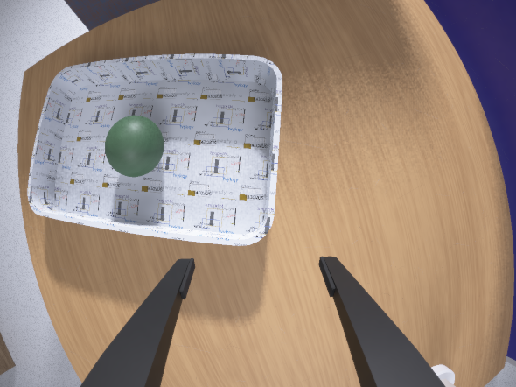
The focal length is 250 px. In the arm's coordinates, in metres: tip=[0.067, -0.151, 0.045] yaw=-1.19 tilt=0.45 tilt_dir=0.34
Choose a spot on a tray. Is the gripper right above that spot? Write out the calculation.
Tray: at (196, 161)
Spot straight below the gripper: (254, 242)
Gap right in the image ≈ -0.056 m
Gap up in the image ≈ 0.073 m
Image right, in the arm's axes = (cos(yaw), sin(yaw)) = (cos(-1.19), sin(-1.19)) = (0.372, -0.928)
Image up, in the arm's axes = (-sin(yaw), cos(yaw)) = (0.928, 0.372)
Move = gap right · image right + gap up · image up = -0.056 · (0.372, -0.928) + 0.073 · (0.928, 0.372) = (0.047, 0.079) m
Goal = tip + move = (0.067, -0.151) + (0.047, 0.079) = (0.114, -0.072) m
Distance to move = √(0.047² + 0.079²) = 0.092 m
Lined up (within 0.02 m)? 0.092 ≥ 0.02, so no
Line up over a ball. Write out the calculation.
Ball: at (134, 145)
Spot straight below the gripper: (254, 242)
Gap right in the image ≈ -0.097 m
Gap up in the image ≈ 0.077 m
Image right, in the arm's axes = (cos(yaw), sin(yaw)) = (cos(-1.19), sin(-1.19)) = (0.372, -0.928)
Image up, in the arm's axes = (-sin(yaw), cos(yaw)) = (0.928, 0.372)
Move = gap right · image right + gap up · image up = -0.097 · (0.372, -0.928) + 0.077 · (0.928, 0.372) = (0.035, 0.119) m
Goal = tip + move = (0.067, -0.151) + (0.035, 0.119) = (0.102, -0.032) m
Distance to move = √(0.035² + 0.119²) = 0.124 m
Lined up before moving (within 0.02 m)? 0.124 ≥ 0.02, so no
